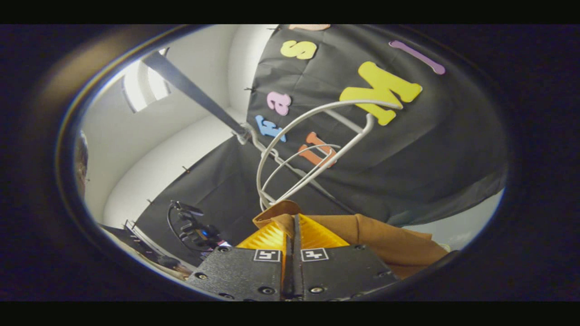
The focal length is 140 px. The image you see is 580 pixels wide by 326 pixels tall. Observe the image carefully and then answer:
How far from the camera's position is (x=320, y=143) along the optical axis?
0.902 meters

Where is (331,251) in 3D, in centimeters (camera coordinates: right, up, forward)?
(2.6, -5.5, 6.8)

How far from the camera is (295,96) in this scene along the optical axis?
696 mm

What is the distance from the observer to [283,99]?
76.1 cm

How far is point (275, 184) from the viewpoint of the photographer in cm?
115.5

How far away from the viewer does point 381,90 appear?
13.99 inches

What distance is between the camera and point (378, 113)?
47.2 cm

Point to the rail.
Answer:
(195, 93)

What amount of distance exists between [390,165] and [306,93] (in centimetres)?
70.1

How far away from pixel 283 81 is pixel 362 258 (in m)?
0.909

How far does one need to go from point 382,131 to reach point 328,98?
34.5 centimetres

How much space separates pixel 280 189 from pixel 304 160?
1.078 feet

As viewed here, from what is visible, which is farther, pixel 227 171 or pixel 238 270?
pixel 227 171

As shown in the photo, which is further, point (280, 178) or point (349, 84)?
point (280, 178)

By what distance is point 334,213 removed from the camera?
1015mm

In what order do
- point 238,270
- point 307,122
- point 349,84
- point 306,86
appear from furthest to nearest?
point 307,122
point 306,86
point 349,84
point 238,270

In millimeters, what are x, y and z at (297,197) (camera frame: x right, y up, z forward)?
(61, -216, 1088)

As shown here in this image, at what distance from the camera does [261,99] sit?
0.874 m

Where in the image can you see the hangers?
(312,149)
